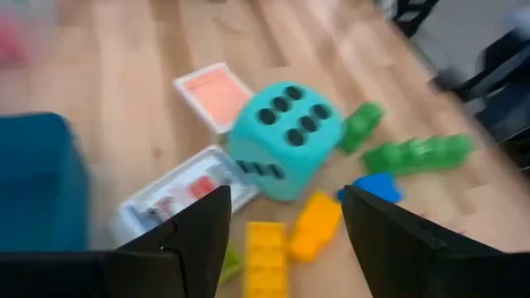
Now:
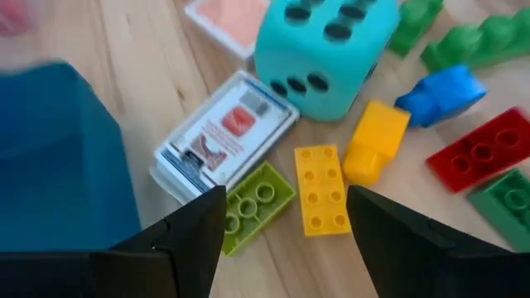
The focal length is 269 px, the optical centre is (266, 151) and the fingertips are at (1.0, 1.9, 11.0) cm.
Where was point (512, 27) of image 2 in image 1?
[424, 151]
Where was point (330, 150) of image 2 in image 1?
[278, 228]
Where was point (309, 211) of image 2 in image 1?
[252, 281]
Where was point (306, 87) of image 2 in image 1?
[266, 172]
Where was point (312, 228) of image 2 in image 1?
[253, 297]
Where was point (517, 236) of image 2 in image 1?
out of view
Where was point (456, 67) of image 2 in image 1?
[384, 174]
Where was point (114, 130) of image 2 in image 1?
[87, 179]
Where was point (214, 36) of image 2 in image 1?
[196, 109]
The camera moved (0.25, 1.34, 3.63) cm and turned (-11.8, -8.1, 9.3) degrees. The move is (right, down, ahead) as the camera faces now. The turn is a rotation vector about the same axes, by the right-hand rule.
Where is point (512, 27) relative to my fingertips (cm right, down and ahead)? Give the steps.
In image 1: (424, 151)
Lens distortion: small
With the camera's turn undone = (424, 151) rotated by (11.8, 8.1, -9.3) degrees = (480, 59)
Parallax in x = 480 - 512 = -32 px
Pixels from centre = 480 - 266 = 214 px
Depth = (focal length · move right - pixels from centre · move ahead) / parallax = (269 · 0.25 - 214 · 3.63) / (-32) = (67.25 - 776.82) / (-32) = -709.57 / (-32) = 22.2 cm
Right of the camera ≈ 20.5 cm
Down from the camera ≈ -10.3 cm
Offset = (right, down, depth) - fingertips = (20.5, -10.3, 22.2) - (1.0, 1.9, 11.0) = (19.5, -12.2, 11.2) cm
Is that point where the fingertips would close? no
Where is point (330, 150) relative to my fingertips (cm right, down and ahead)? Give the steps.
In image 1: (278, 228)
Lens distortion: small
With the camera's turn undone = (278, 228) rotated by (11.8, 8.1, -9.3) degrees = (323, 166)
Parallax in y = 166 - 150 = 16 px
Pixels from centre = 166 - 151 = 15 px
Depth = (focal length · move down - pixels from centre · move ahead) / parallax = (269 · 1.34 - 15 · 3.63) / 16 = (360.46 - 54.45) / 16 = 306.01 / 16 = 19.1 cm
Right of the camera = (x - centre x) · depth / focal length = (330 - 266) · 19.1 / 269 = 4.5 cm
Down from the camera = (y - centre y) · depth / focal length = (150 - 151) · 19.1 / 269 = -0.1 cm
Offset = (right, down, depth) - fingertips = (4.5, -0.1, 19.1) - (1.0, 1.9, 11.0) = (3.5, -2.0, 8.1) cm
Is that point where the fingertips would close? no
